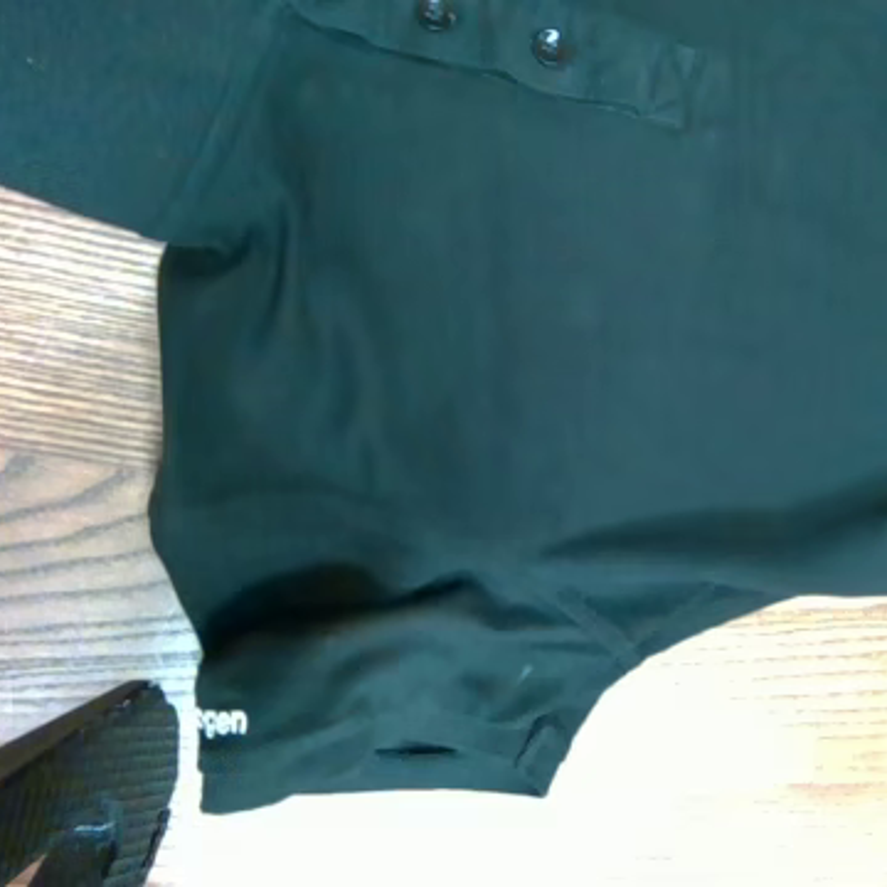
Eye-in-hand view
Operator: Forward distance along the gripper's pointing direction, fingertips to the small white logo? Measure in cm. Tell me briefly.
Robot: Still 14.3cm.
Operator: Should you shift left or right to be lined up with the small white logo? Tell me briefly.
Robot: Easy: left.
